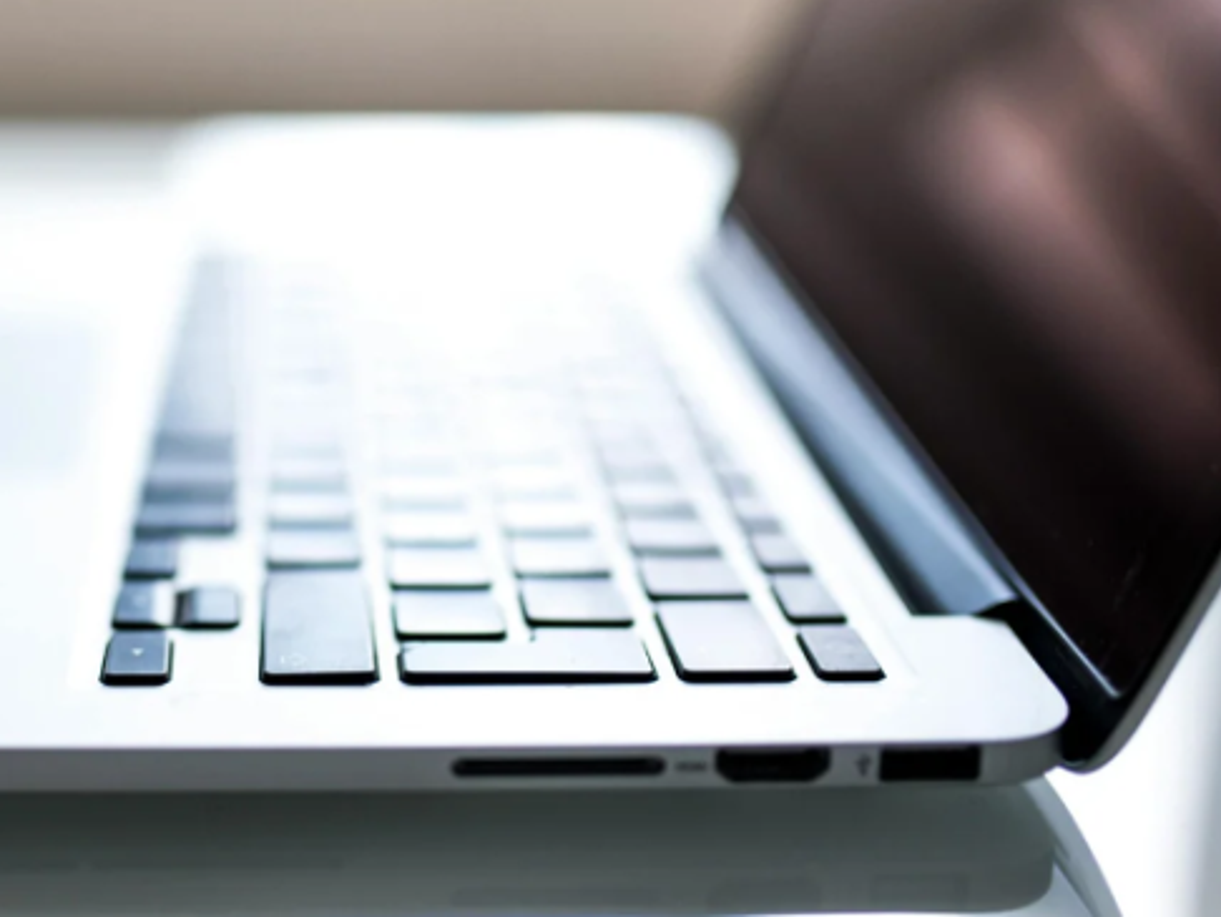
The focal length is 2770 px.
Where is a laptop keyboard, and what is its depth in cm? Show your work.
Location: (455, 501)
Edges: (162, 440), (870, 651)
Size in pixels = sqrt((870 - 162)**2 + (651 - 440)**2) = 739 px
Real size ~ 12.1 cm
Distance from the camera = focal length * real size / size in pixels = 2770 * 12.1 / 739 = 45.4 cm
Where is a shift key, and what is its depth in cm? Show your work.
Location: (317, 629)
Edges: (287, 574), (342, 682)
Size in pixels = sqrt((342 - 287)**2 + (682 - 574)**2) = 121 px
Real size ~ 1.8 cm
Distance from the camera = focal length * real size / size in pixels = 2770 * 1.8 / 121 = 41.2 cm
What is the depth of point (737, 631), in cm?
40.5
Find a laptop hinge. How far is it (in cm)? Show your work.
Location: (852, 438)
Edges: (717, 242), (978, 614)
Size in pixels = sqrt((978 - 717)**2 + (614 - 242)**2) = 454 px
Real size ~ 7.8 cm
Distance from the camera = focal length * real size / size in pixels = 2770 * 7.8 / 454 = 47.6 cm
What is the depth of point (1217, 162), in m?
0.399
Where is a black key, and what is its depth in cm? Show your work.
Location: (531, 661)
Edges: (400, 664), (649, 659)
Size in pixels = sqrt((649 - 400)**2 + (664 - 659)**2) = 249 px
Real size ~ 3.5 cm
Distance from the camera = focal length * real size / size in pixels = 2770 * 3.5 / 249 = 38.9 cm
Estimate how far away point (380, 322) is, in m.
0.539
